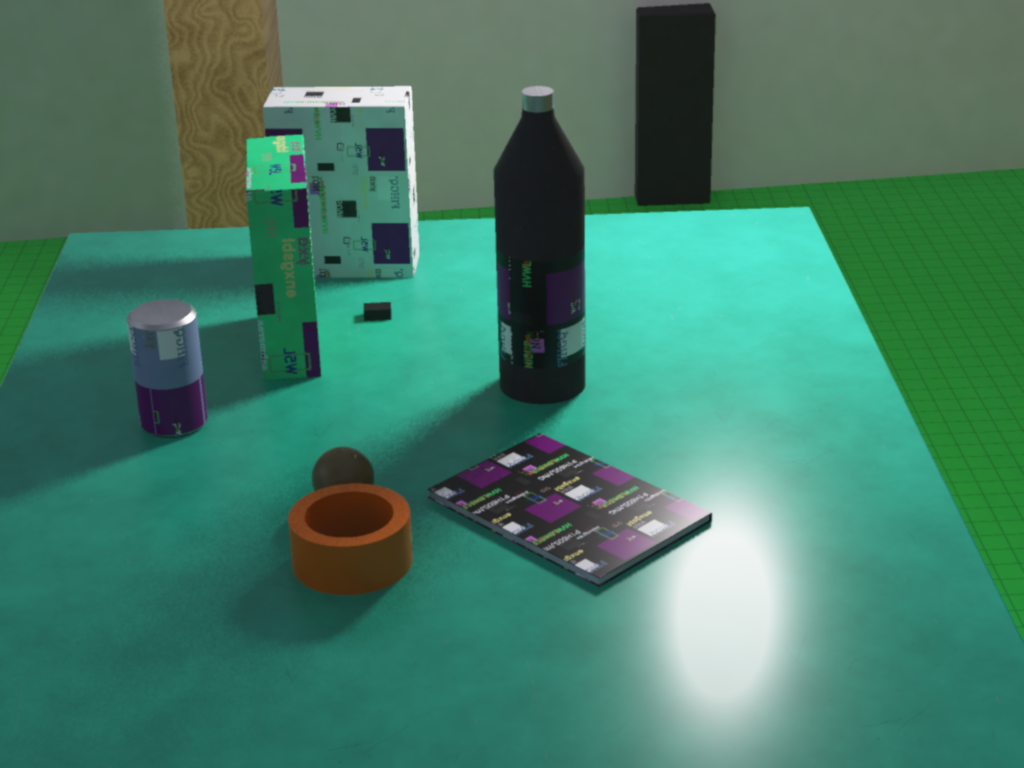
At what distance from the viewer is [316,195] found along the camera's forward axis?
2.10 meters

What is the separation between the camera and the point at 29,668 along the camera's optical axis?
1470mm

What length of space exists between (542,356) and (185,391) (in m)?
0.35

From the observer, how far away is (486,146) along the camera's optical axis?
4573mm

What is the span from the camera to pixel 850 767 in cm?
133.8

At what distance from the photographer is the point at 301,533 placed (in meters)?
1.55

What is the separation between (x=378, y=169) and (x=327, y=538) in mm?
650

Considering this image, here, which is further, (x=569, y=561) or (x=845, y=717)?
(x=569, y=561)

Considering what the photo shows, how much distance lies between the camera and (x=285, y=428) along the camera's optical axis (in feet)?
5.96

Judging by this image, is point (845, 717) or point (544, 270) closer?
point (845, 717)

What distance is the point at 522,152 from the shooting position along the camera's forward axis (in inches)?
68.87

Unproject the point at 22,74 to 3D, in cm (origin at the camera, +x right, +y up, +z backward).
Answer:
(-114.6, 72.4, -433.5)

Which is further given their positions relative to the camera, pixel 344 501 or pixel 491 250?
pixel 491 250

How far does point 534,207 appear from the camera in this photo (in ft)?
5.76

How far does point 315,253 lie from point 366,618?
70.5cm

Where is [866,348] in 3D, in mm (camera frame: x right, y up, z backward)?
(373, 37, -1946)

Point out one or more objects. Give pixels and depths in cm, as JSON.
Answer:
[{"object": "can", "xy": [167, 368], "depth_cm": 176.7}, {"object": "ball", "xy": [342, 468], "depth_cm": 164.4}]

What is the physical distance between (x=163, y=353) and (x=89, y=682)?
1.328ft
